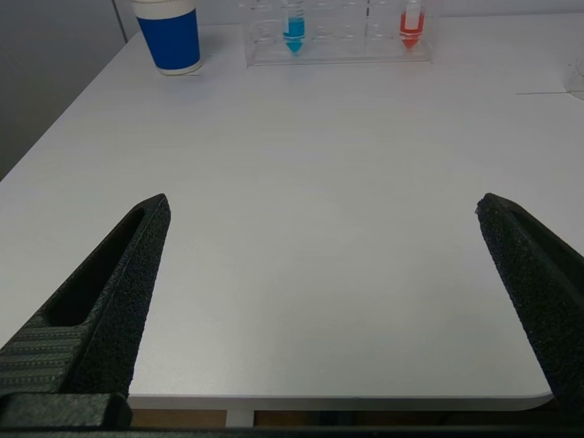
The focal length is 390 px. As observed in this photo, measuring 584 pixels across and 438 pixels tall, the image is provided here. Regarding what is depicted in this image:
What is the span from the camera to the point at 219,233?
0.947 ft

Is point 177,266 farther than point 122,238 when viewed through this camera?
Yes

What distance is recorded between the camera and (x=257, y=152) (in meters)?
0.362

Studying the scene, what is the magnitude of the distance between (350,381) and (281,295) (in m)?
0.067

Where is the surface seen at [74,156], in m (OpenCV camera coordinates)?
(-0.209, -0.060, 0.375)

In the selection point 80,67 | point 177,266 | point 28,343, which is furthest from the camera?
point 80,67

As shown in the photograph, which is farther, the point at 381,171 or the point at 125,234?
the point at 381,171

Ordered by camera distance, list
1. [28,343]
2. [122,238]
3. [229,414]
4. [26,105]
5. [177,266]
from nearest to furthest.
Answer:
[28,343], [122,238], [229,414], [177,266], [26,105]

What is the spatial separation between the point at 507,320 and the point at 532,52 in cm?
43.7

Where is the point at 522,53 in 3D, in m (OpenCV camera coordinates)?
(0.298, -0.214, 0.500)

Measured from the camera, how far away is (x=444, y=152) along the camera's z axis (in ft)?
1.141

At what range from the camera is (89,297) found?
8.3cm

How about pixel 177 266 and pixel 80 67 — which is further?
pixel 80 67

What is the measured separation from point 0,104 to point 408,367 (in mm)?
930

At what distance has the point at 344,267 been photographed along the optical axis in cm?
26.0

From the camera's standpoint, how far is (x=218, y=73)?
1.638ft

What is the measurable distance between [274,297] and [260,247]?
0.043 metres

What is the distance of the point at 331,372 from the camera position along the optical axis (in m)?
0.210

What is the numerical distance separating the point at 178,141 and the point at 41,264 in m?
0.166

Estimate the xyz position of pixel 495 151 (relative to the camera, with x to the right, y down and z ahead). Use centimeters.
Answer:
(18.2, -6.1, 34.8)

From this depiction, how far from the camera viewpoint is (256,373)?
212mm

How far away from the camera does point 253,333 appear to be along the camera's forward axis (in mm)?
229

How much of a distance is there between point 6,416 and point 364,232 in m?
0.244
